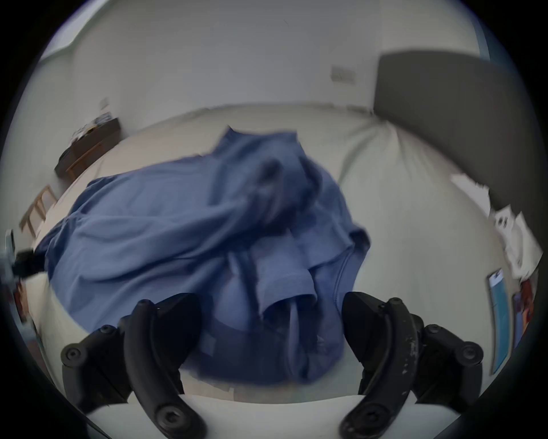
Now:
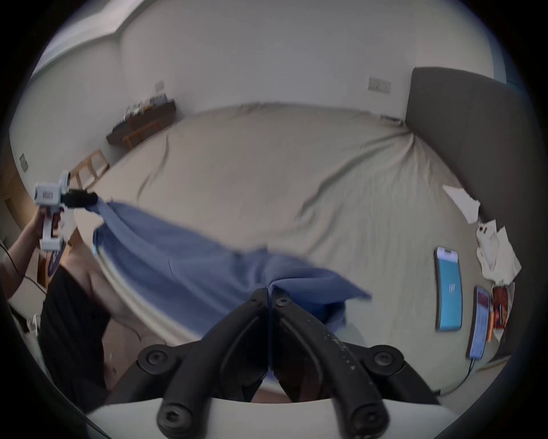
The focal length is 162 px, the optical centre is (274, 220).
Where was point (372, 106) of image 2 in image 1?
[336, 97]
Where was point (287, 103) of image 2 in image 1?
[238, 104]
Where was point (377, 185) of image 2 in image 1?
[396, 194]
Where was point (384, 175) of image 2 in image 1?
[396, 175]
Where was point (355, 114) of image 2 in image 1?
[319, 107]
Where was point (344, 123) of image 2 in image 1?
[309, 115]
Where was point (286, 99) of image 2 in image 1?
[237, 99]
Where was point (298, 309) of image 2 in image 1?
on the gripper
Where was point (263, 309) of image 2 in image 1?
on the gripper
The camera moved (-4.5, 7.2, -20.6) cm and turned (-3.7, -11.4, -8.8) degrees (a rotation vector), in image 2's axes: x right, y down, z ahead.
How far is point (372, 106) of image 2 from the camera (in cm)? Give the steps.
Same point in image 1: (336, 97)
Lens distortion: too large to triangulate
Estimated depth ≈ 90.0 cm
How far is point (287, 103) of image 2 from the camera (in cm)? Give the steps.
Same point in image 1: (238, 104)
Lens distortion: too large to triangulate
Estimated depth ≈ 111.8 cm
